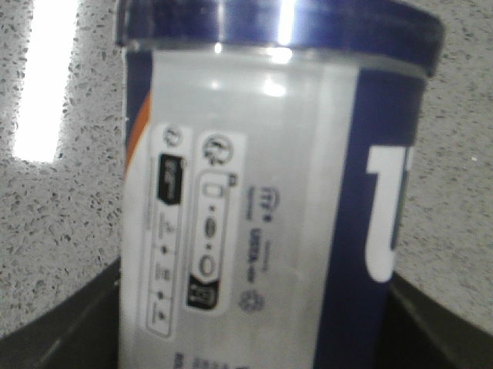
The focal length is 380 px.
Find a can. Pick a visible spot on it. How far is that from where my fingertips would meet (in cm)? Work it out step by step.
Where the fingertips would meet: at (253, 279), depth: about 11.7 cm
Can: at (254, 177), depth: about 7.1 cm
Forward = object depth - fingertip depth = 7.1 - 11.7 = -4.6 cm
Right of the fingertips: about -0.1 cm
Down from the fingertips: about -3.2 cm
Total distance = sqrt(forward^2 + right^2 + down^2) = sqrt((-4.6)^2 + (-0.1)^2 + (-3.2)^2) = 5.6 cm
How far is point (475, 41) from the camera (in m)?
0.232
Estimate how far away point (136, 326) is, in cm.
7.3
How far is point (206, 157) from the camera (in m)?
0.071
